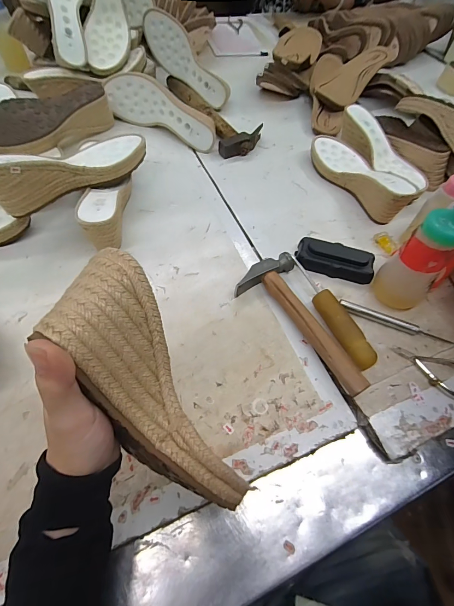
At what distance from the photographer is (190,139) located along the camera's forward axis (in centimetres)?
58.4

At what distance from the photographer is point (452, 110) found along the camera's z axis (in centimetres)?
52.1

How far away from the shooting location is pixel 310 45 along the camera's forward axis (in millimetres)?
745

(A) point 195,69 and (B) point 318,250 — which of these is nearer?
(B) point 318,250

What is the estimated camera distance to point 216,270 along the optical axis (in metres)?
0.433

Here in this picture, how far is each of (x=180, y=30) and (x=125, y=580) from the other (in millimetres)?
874

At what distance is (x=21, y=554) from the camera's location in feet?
0.620

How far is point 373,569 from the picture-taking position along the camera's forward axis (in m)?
0.387

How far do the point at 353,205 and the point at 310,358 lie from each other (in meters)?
0.306

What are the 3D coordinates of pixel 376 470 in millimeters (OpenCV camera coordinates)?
(156, 174, 318)

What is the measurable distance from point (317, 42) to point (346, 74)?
0.439 feet

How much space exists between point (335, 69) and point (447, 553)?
1.403 meters

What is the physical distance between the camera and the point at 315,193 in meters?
0.542

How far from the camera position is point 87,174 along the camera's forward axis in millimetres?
427

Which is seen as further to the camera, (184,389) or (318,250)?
(318,250)

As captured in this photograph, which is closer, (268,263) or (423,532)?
(268,263)

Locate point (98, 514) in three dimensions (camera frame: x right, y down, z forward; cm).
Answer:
(-8.9, 14.7, 21.4)

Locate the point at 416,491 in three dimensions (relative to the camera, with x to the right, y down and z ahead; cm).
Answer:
(19.2, 19.2, 30.9)

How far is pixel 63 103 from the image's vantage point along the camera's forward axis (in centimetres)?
51.0

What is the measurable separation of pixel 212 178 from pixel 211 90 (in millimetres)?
247

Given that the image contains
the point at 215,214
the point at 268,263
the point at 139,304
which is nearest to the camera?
the point at 139,304

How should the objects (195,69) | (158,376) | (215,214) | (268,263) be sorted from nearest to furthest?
1. (158,376)
2. (268,263)
3. (215,214)
4. (195,69)

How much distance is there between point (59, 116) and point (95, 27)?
0.222 metres
